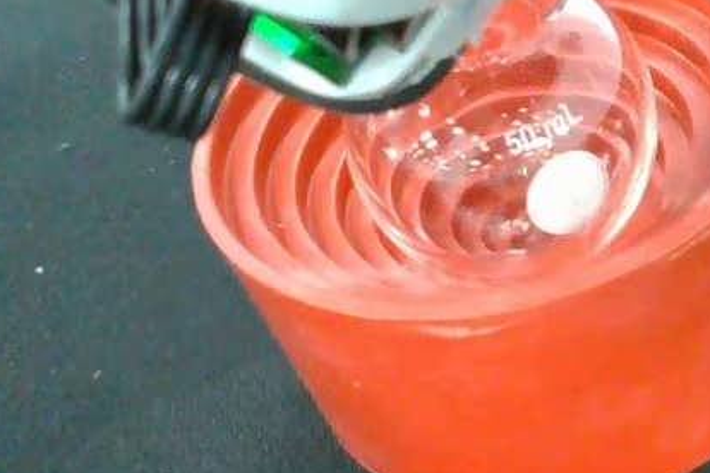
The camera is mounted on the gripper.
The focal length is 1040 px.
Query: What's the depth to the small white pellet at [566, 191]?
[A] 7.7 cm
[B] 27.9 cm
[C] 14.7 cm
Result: C
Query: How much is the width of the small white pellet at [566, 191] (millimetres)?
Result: 11 mm
